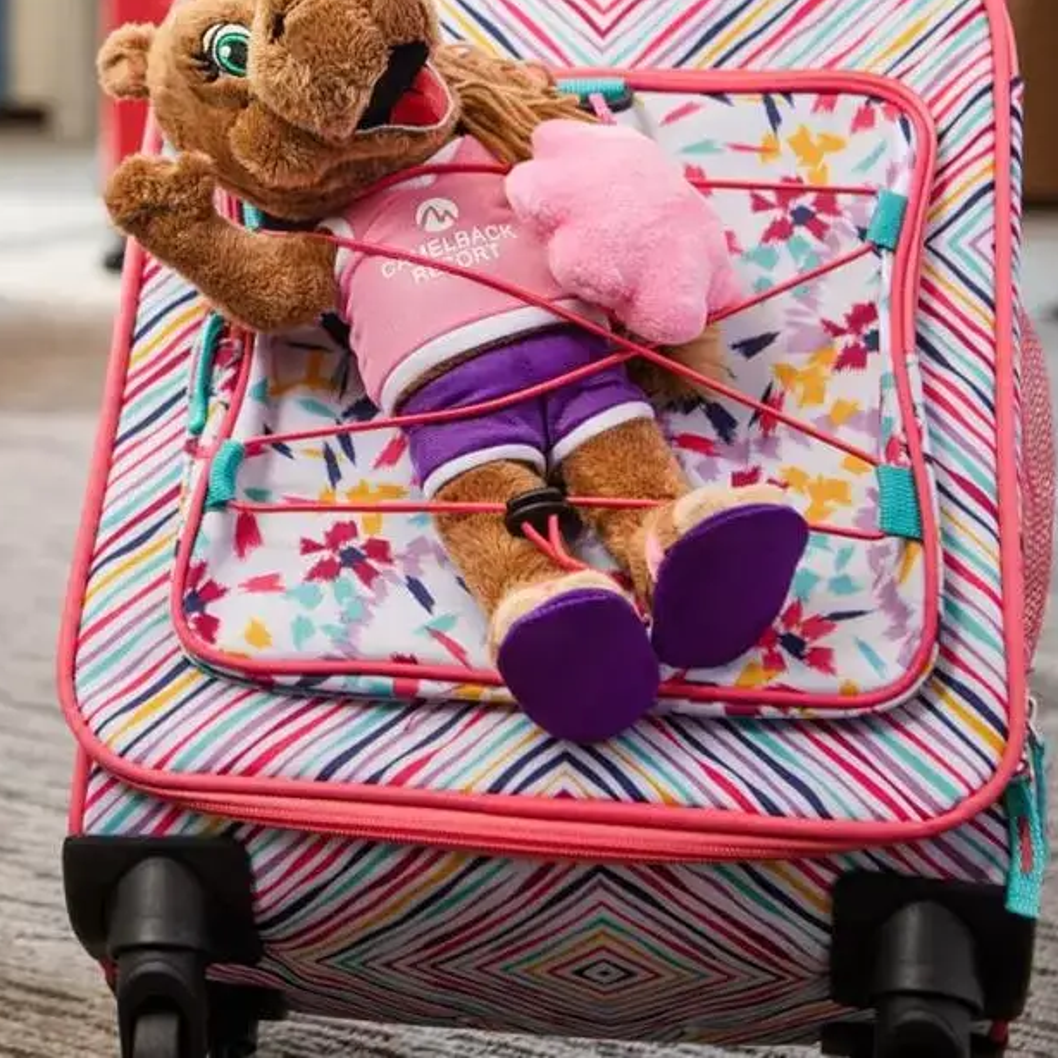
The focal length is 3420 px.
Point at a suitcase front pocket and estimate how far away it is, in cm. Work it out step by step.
Location: (769, 410)
Edges: (180, 622), (908, 304)
Apparent span = sqrt((908 - 180)^2 + (622 - 304)^2) = 794 px
Actual span: about 32.1 cm
Depth = focal length * actual span / apparent span = 3420 * 32.1 / 794 = 138.3 cm
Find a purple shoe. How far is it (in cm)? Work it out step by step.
Location: (581, 664)
Edges: (509, 631), (655, 698)
Apparent span = sqrt((655 - 509)^2 + (698 - 631)^2) = 161 px
Actual span: about 5.9 cm
Depth = focal length * actual span / apparent span = 3420 * 5.9 / 161 = 125.3 cm
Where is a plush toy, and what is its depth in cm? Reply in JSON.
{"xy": [450, 340], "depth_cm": 135.1}
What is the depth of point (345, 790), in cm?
127.7
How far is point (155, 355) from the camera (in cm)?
144.4
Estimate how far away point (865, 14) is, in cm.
146.9
